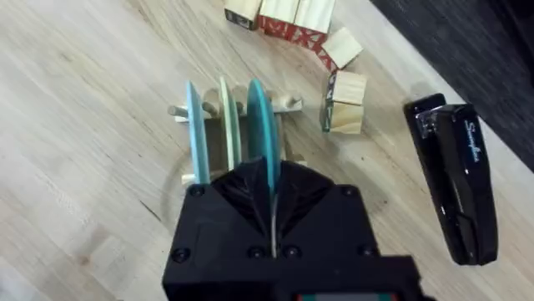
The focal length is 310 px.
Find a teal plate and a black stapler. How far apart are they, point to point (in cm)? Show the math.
Teal plate: pixel (195, 112), depth ≈ 21.2 cm
Black stapler: pixel (444, 124), depth ≈ 28.1 cm
Difference in the image plane ≈ 21.2 cm
Depth difference = 28.1 − 21.2 = 6.9 cm
Total distance = √(difference in the image plane² + depth difference²) = √(21.2² + 6.9²) = 22.3 cm
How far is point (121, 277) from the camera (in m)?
0.32
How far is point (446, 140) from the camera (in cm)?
28.4
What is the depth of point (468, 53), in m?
1.21
